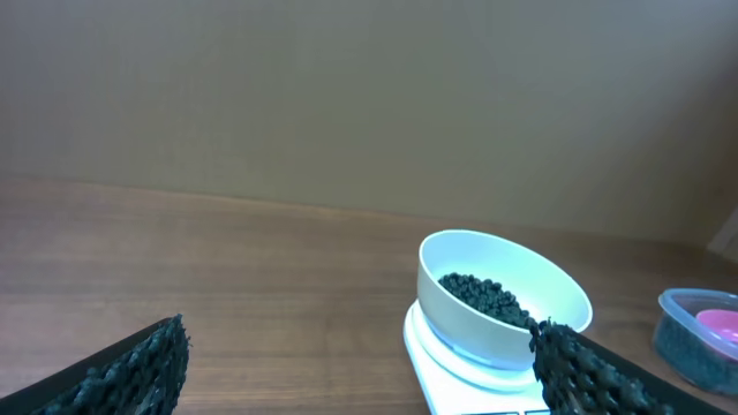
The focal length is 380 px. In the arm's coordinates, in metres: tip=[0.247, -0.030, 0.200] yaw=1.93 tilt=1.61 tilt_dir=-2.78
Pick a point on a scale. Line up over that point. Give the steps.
Scale: pixel (467, 387)
Spot straight below the gripper: below the image
Gap right in the image ≈ 0.127 m
Gap up in the image ≈ 0.161 m
Image right, in the arm's axes = (cos(yaw), sin(yaw)) = (cos(1.93), sin(1.93)) = (-0.352, 0.936)
Image up, in the arm's axes = (-sin(yaw), cos(yaw)) = (-0.936, -0.352)
Move = gap right * image right + gap up * image up = 0.127 * (-0.352, 0.936) + 0.161 * (-0.936, -0.352) = (-0.195, 0.062) m
Goal = tip + move = (0.247, -0.030) + (-0.195, 0.062) = (0.052, 0.032) m
Distance to move = sqrt((-0.195)^2 + 0.062^2) = 0.205 m
Lined up before the move (within 0.02 m)? 0.205 >= 0.02, so no
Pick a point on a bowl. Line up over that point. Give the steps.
Bowl: pixel (459, 251)
Spot straight below the gripper: below the image
Gap right in the image ≈ 0.133 m
Gap up in the image ≈ 0.302 m
Image right, in the arm's axes = (cos(yaw), sin(yaw)) = (cos(1.93), sin(1.93)) = (-0.352, 0.936)
Image up, in the arm's axes = (-sin(yaw), cos(yaw)) = (-0.936, -0.352)
Move = gap right * image right + gap up * image up = 0.133 * (-0.352, 0.936) + 0.302 * (-0.936, -0.352) = (-0.329, 0.018) m
Goal = tip + move = (0.247, -0.030) + (-0.329, 0.018) = (-0.082, -0.012) m
Distance to move = sqrt((-0.329)^2 + 0.018^2) = 0.329 m
Lined up before the move (within 0.02 m)? 0.329 >= 0.02, so no
